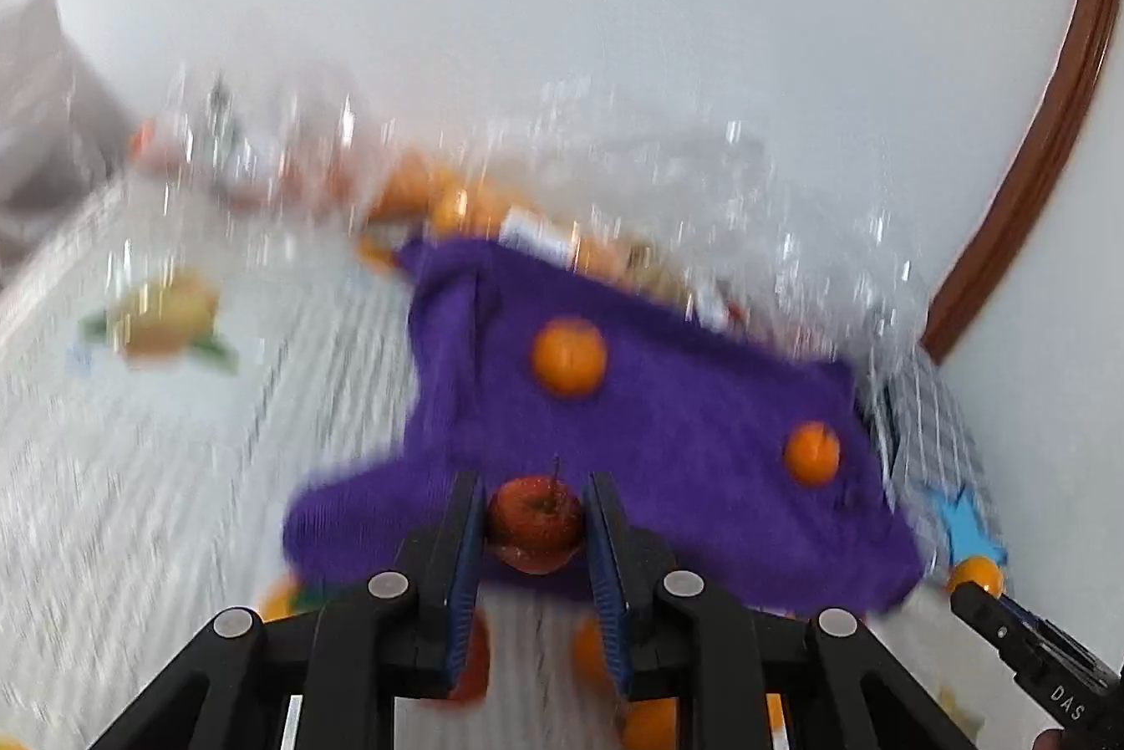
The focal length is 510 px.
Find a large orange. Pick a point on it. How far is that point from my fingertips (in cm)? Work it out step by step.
Where the fingertips would meet: at (531, 490), depth ≈ 13.1 cm
Large orange: at (566, 351), depth ≈ 27.7 cm
Ahead = object depth - fingertip depth = 27.7 - 13.1 = 14.6 cm
Right of the fingertips ≈ 1.8 cm
Down from the fingertips ≈ -3.7 cm
Straight-line distance = sqrt(ahead^2 + right^2 + down^2) = sqrt(14.6^2 + 1.8^2 + (-3.7)^2) = 15.2 cm
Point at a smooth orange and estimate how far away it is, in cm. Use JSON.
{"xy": [812, 453], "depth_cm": 31.2}
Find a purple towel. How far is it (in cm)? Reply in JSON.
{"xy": [691, 415], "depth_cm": 32.9}
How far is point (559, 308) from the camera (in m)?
0.347
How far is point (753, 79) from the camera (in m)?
0.415
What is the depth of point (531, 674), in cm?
16.5
